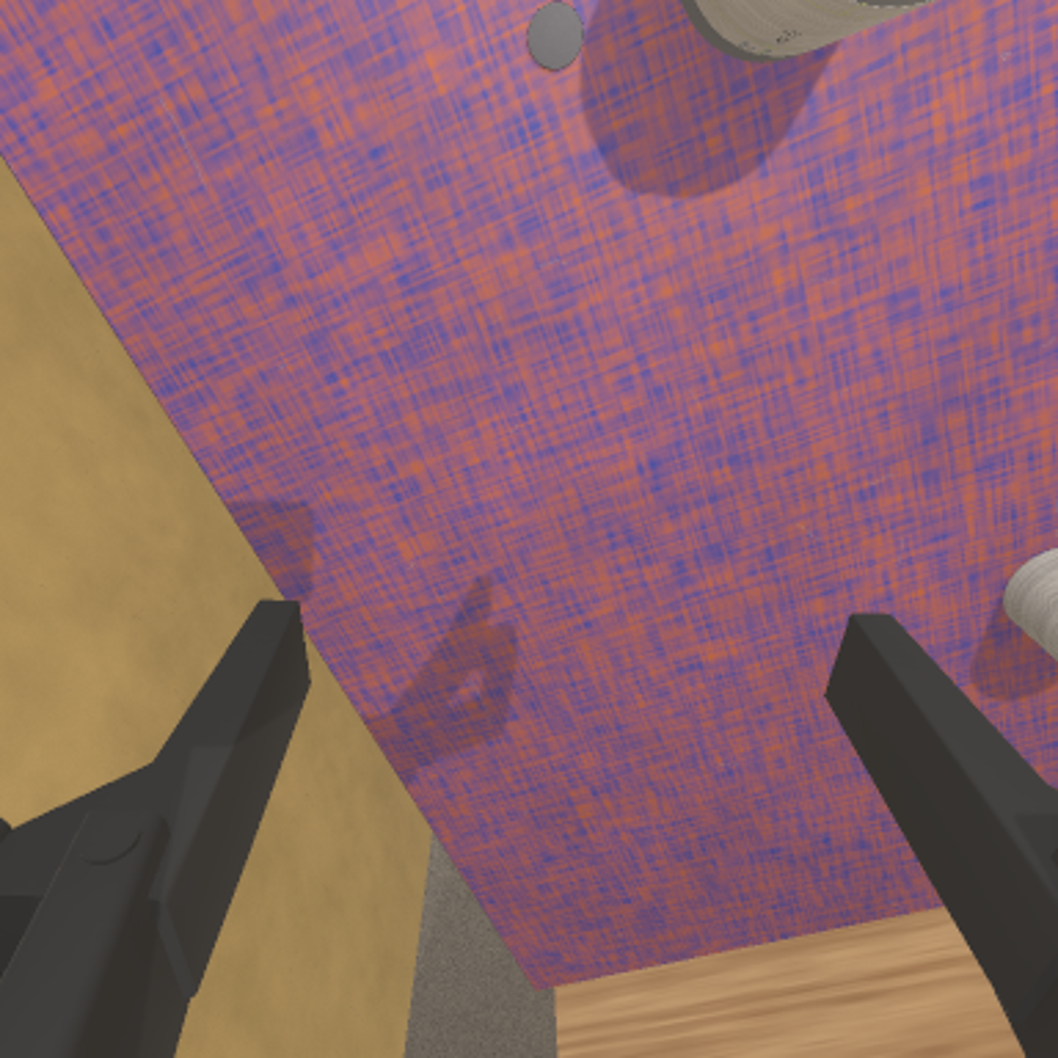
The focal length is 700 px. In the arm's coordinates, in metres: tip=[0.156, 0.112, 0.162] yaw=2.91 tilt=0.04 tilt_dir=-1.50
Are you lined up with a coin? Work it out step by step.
Coin: at (555, 37)
Where the gripper would land: (534, 337)
Gap right in the picture ≈ 0.003 m
Gap up in the picture ≈ 0.096 m
Picture right, in the arm's axes = (cos(yaw), sin(yaw)) = (cos(2.91), sin(2.91)) = (-0.973, 0.230)
Picture up, in the arm's axes = (-sin(yaw), cos(yaw)) = (-0.230, -0.973)
Move = gap right · picture right + gap up · picture up = 0.003 · (-0.973, 0.230) + 0.096 · (-0.230, -0.973) = (-0.025, -0.093) m
Target = tip + move = (0.156, 0.112) + (-0.025, -0.093) = (0.131, 0.019) m
Distance to move = √((-0.025)² + (-0.093)²) = 0.096 m
Lined up (within 0.02 m)? 0.096 ≥ 0.02, so no
